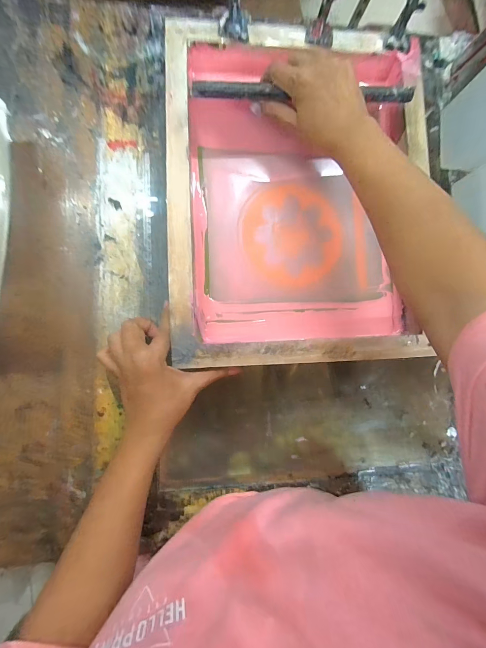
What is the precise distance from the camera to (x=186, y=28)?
1.230 ft

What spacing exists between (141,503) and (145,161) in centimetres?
43.2

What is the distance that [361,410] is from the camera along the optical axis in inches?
16.75

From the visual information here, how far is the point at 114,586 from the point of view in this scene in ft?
0.98

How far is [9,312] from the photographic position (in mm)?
378

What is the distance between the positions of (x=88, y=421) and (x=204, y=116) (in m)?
0.44

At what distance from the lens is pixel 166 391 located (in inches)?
13.71

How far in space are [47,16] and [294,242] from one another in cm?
46.1

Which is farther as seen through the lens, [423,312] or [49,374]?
[49,374]

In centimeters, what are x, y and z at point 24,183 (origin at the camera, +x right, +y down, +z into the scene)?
(-28.7, -18.7, 38.6)

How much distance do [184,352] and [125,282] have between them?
0.422 feet

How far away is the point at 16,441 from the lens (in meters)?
0.37

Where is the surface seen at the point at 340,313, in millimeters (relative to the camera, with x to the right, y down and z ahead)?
(141, -17, 427)

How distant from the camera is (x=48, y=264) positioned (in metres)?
0.39

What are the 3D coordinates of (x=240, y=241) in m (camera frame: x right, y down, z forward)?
(-0.004, -0.117, 0.413)

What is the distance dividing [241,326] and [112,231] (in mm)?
216

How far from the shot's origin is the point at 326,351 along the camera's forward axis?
0.38 m

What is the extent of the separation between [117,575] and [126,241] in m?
0.38

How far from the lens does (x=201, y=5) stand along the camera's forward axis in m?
0.43

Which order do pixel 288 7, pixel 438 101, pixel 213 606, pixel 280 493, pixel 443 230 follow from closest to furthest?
pixel 213 606 → pixel 443 230 → pixel 280 493 → pixel 438 101 → pixel 288 7

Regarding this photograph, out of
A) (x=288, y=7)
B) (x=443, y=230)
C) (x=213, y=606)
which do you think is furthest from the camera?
(x=288, y=7)

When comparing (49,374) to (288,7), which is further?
(288,7)

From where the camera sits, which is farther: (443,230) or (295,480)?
(295,480)
